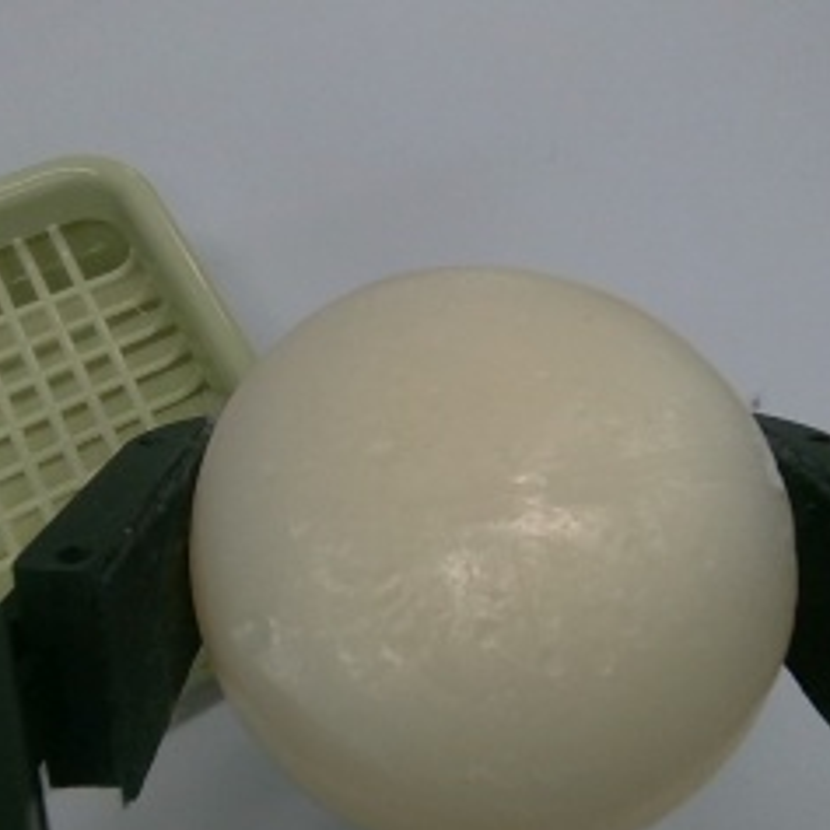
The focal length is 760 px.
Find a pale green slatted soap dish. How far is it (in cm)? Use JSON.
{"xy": [5, 327], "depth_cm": 17.9}
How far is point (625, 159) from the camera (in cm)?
23.7
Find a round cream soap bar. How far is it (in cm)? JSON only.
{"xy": [495, 569], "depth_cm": 6.8}
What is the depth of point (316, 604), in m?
0.070
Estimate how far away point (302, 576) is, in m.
0.071
